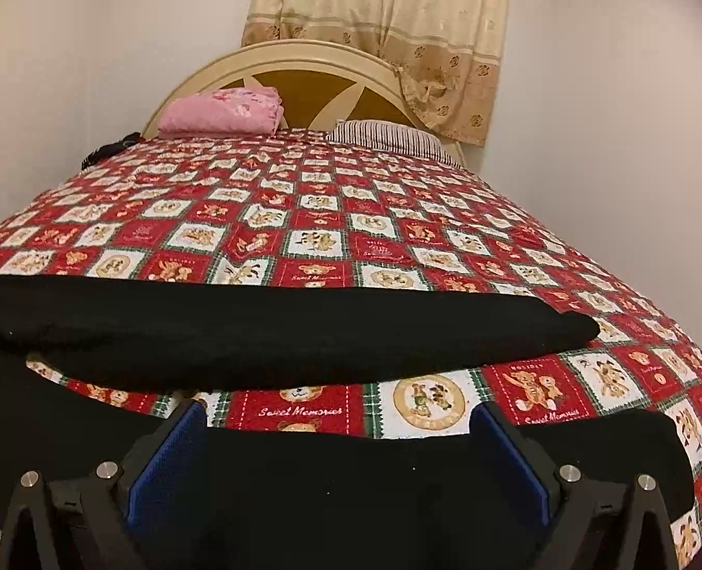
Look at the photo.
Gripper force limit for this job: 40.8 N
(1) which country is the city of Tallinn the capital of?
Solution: Tallinn is the capital of Estonia.
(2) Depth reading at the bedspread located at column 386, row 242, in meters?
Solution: 0.484 m
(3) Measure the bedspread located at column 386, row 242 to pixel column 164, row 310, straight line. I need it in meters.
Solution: 0.330 m
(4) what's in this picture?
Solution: A bed with a red and white patchwork-style bear print cover, two pillows against a curved headboard, a patterned curtain behind, and a black garment laid across the near end in front of the gripper.
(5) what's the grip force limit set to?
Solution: The gripper force limit is 40.8 N.
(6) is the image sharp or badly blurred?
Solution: fairly sharp, slightly soft
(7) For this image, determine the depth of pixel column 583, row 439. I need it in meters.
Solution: 0.156 m
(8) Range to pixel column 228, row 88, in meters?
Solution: 1.421 m
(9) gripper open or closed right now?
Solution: open
